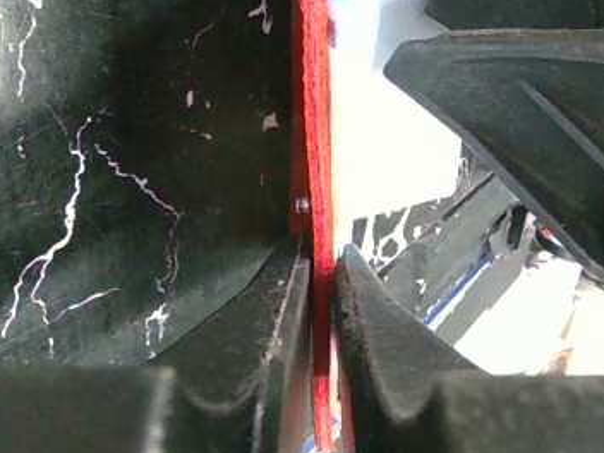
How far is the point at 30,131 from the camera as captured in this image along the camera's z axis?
129mm

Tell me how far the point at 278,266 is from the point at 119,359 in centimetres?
7.4

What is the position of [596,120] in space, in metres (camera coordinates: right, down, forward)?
(0.071, -0.025, 0.157)

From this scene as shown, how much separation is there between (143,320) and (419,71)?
3.79 inches

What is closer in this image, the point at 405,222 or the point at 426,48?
the point at 426,48

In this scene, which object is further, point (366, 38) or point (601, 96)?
point (366, 38)

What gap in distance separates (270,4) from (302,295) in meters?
0.08

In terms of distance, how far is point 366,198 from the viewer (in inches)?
8.69

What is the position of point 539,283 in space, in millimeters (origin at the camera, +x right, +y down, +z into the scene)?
(217, 52, 610)

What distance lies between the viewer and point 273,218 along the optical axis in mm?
210

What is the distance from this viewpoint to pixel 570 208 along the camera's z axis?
0.569ft

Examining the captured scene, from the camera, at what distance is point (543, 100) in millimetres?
158

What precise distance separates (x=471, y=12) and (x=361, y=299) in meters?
0.13

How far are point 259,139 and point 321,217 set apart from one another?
2.58 inches

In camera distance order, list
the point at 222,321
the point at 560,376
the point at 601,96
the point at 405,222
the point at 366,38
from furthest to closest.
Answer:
the point at 405,222, the point at 366,38, the point at 601,96, the point at 222,321, the point at 560,376

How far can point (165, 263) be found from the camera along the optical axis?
0.18 metres

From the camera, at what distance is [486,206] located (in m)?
0.40

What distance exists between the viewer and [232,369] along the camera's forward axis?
0.08 metres

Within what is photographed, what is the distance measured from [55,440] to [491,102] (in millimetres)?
151

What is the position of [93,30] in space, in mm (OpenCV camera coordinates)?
(-41, -38, 130)

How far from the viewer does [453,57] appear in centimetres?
16.2

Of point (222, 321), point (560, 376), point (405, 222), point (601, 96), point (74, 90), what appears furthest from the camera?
point (405, 222)

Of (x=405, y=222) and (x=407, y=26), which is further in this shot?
(x=405, y=222)
